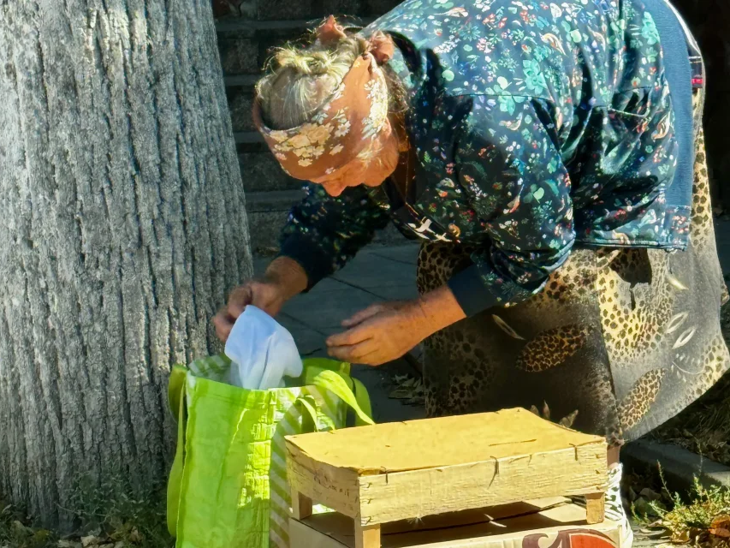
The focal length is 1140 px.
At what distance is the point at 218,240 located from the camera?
10.5ft

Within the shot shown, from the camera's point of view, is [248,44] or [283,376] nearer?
[283,376]

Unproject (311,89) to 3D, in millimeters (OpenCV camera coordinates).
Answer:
(-105, -359, 2219)

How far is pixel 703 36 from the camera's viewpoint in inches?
292

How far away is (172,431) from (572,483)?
4.24ft

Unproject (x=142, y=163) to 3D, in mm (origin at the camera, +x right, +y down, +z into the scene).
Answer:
(-596, -294, 3052)

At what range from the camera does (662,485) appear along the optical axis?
3586mm

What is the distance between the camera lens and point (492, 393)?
2814 millimetres

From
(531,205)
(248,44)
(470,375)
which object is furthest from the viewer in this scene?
(248,44)

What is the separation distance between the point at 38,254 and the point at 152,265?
1.01 feet

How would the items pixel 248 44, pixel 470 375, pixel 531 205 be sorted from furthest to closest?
1. pixel 248 44
2. pixel 470 375
3. pixel 531 205

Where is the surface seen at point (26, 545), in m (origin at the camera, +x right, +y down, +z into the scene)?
(-0.95, 0.76, 3.20)

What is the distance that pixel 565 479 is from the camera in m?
2.33

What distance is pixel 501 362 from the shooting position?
2.78 m

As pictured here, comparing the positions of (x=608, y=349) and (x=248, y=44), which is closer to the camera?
(x=608, y=349)

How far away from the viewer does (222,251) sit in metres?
3.22

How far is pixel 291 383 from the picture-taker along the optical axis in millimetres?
2731

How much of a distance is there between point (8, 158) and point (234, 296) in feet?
2.56

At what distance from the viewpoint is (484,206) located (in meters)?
2.36

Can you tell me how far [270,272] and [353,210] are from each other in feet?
0.86

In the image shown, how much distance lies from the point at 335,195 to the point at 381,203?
0.96 ft

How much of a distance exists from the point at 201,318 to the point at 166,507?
528mm

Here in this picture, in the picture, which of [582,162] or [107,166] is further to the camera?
[107,166]
